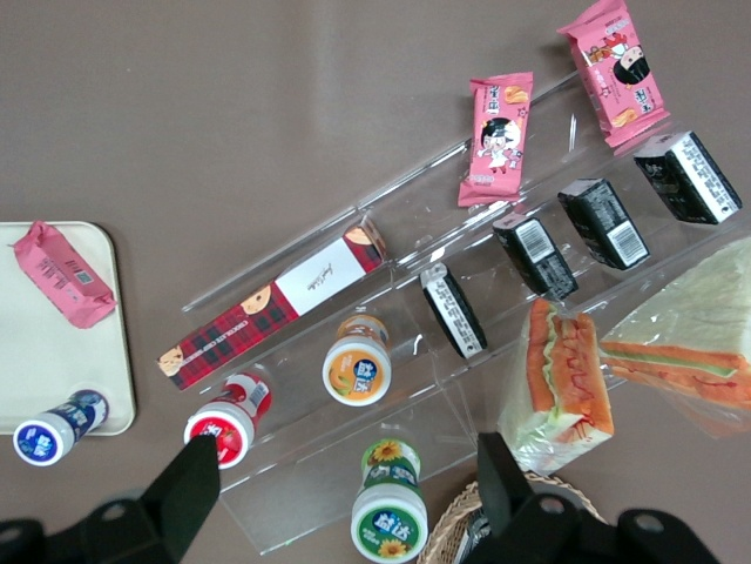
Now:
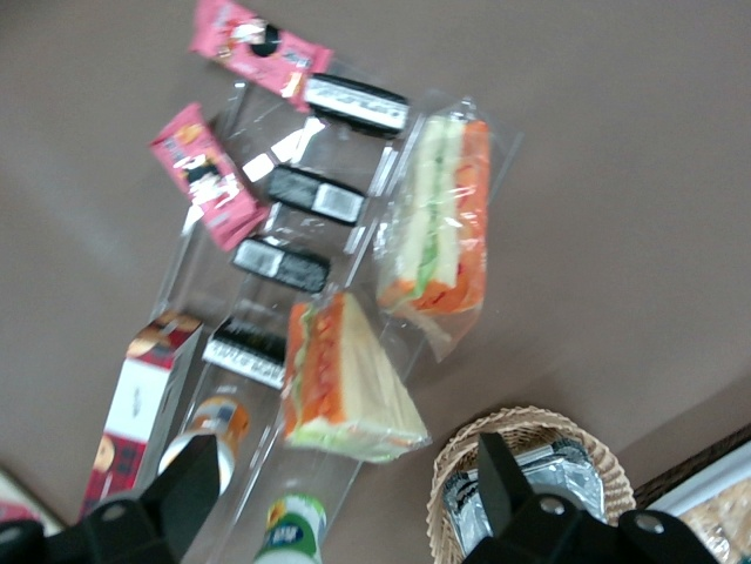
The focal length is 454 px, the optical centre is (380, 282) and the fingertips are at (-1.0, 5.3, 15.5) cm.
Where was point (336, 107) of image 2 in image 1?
[689, 174]
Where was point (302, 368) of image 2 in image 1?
[551, 360]
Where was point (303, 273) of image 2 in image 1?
[557, 277]
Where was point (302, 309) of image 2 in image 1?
[547, 307]
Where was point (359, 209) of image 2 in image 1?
[637, 260]
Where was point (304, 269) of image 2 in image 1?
[560, 275]
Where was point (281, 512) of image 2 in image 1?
[396, 453]
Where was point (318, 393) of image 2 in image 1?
[576, 392]
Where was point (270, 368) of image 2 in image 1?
[467, 331]
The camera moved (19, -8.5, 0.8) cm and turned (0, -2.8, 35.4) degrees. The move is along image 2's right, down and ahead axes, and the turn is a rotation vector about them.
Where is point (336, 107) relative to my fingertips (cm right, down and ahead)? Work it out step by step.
Match in image 1: (689, 174)
Lens distortion: small
Corrected for the turn = (689, 174) rotated by (0, 2.8, -35.4) degrees = (596, 0)
Shift in x = 596 - 336 = 260 px
Pixels from centre = 596 - 380 = 216 px
Depth = (focal length * move right - pixels from centre * move ahead) / shift = (454 * 19 - 216 * 0.8) / 260 = (8626 - 172.8) / 260 = 8453.2 / 260 = 32.5 cm
Right of the camera = (x - centre x) * depth / focal length = (336 - 380) * 32.5 / 454 = -3.1 cm
Down from the camera = (y - centre y) * depth / focal length = (107 - 282) * 32.5 / 454 = -12.5 cm
Offset = (right, down, depth) - fingertips = (-3.1, -12.5, 32.5) - (-1.0, 5.3, 15.5) = (-2.1, -17.8, 17.0) cm
Is that point where the fingertips would close? no
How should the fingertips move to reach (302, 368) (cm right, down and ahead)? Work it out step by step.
Match in image 1: (551, 360)
Lens distortion: small
Corrected for the turn = (551, 360) rotated by (0, 2.8, -35.4) degrees = (590, 239)
Shift in x = 590 - 302 = 288 px
Pixels from centre = 590 - 380 = 210 px
Depth = (focal length * move right - pixels from centre * move ahead) / shift = (454 * 19 - 210 * 0.8) / 288 = (8626 - 168) / 288 = 8458 / 288 = 29.4 cm
Right of the camera = (x - centre x) * depth / focal length = (302 - 380) * 29.4 / 454 = -5.1 cm
Down from the camera = (y - centre y) * depth / focal length = (368 - 282) * 29.4 / 454 = 5.6 cm
Offset = (right, down, depth) - fingertips = (-5.1, 5.6, 29.4) - (-1.0, 5.3, 15.5) = (-4.1, 0.3, 13.9) cm
Is that point where the fingertips would close? no
